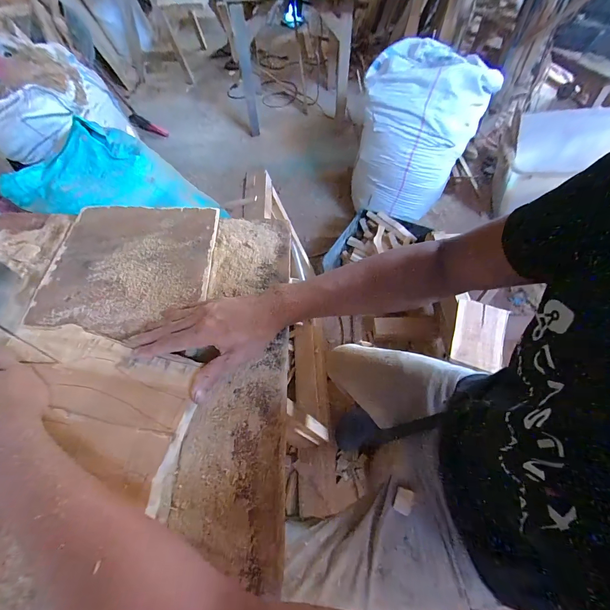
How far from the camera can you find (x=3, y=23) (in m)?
1.140

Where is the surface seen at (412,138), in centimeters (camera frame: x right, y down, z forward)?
(41.7, -64.5, 118.7)

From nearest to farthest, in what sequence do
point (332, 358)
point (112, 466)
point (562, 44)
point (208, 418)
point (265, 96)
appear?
point (112, 466) < point (208, 418) < point (332, 358) < point (562, 44) < point (265, 96)

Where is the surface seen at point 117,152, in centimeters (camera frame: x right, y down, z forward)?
(-67.8, -55.1, 110.5)

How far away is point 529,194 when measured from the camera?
1.274 m

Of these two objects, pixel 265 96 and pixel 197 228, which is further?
pixel 265 96

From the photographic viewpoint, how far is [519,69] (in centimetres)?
148.3

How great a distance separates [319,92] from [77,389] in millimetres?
2468

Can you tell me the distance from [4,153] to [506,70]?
214.7 cm

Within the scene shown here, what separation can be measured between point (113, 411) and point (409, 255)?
40.4 cm

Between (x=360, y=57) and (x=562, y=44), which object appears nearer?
(x=562, y=44)

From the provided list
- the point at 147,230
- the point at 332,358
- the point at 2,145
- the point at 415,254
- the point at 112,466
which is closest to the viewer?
the point at 112,466

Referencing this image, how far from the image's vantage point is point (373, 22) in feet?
6.402

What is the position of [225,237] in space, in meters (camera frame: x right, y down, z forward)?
(-0.135, -0.116, 0.520)

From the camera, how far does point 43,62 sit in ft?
3.575

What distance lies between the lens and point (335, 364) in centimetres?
73.7

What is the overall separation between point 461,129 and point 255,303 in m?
1.251

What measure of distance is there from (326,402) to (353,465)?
220 mm

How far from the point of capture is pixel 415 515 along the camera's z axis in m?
0.491

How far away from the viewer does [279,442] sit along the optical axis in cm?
35.1

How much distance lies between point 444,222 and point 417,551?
1.528 metres

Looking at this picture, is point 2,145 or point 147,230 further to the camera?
point 2,145

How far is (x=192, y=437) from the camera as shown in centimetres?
34.4
